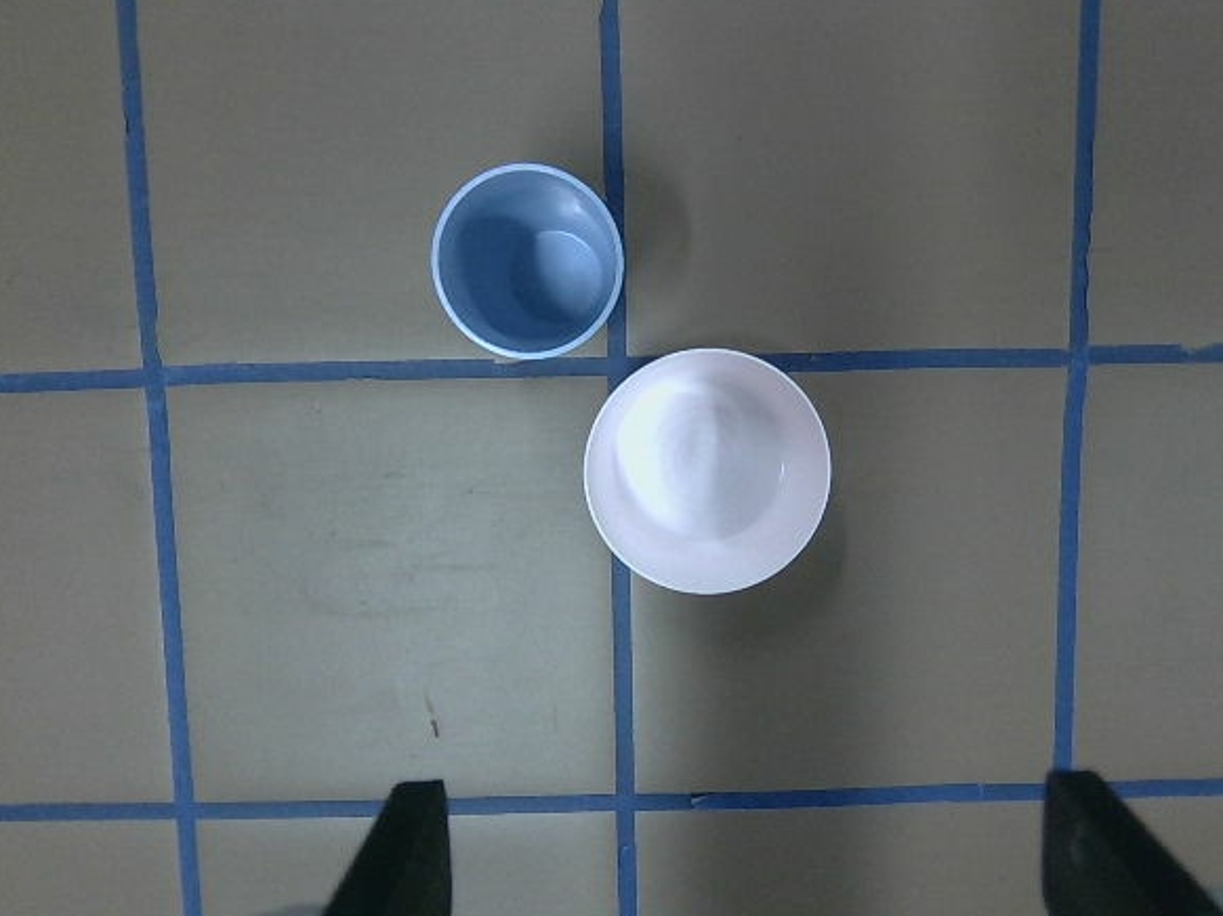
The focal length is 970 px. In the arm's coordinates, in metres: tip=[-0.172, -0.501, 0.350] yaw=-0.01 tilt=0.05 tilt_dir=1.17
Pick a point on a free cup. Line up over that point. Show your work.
Free cup: at (524, 259)
Going straight down, the gripper lands at: (680, 509)
Gap right in the picture ≈ -0.077 m
Gap up in the picture ≈ 0.132 m
Picture right, in the arm's axes = (cos(yaw), sin(yaw)) = (cos(-0.01), sin(-0.01)) = (1.000, -0.010)
Picture up, in the arm's axes = (-sin(yaw), cos(yaw)) = (0.010, 1.000)
Move = gap right × picture right + gap up × picture up = -0.077 × (1.000, -0.010) + 0.132 × (0.010, 1.000) = (-0.076, 0.133) m
Target = tip + move = (-0.172, -0.501) + (-0.076, 0.133) = (-0.248, -0.368) m
Length of the move = √((-0.076)² + 0.133²) = 0.153 m
Lined up already (within 0.02 m)? 0.153 ≥ 0.02, so no
